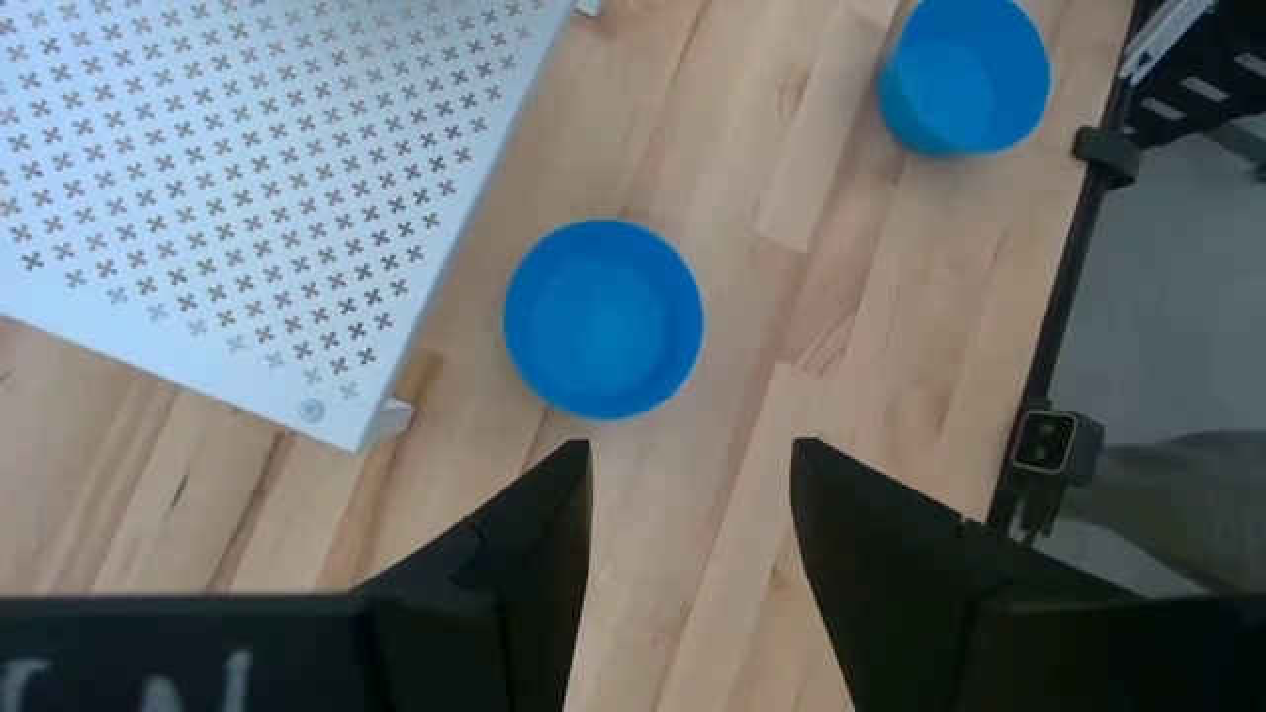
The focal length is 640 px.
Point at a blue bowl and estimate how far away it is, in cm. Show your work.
Pixel: (604, 303)
Edge pixels: (505, 319), (703, 319)
Apparent size = 703 - 505 = 198 px
Physical size ≈ 12.1 cm
Depth = focal length · physical size / apparent size = 640 · 12.1 / 198 = 39.1 cm
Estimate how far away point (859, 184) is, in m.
0.473
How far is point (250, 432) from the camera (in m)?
0.383
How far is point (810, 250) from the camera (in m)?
0.462
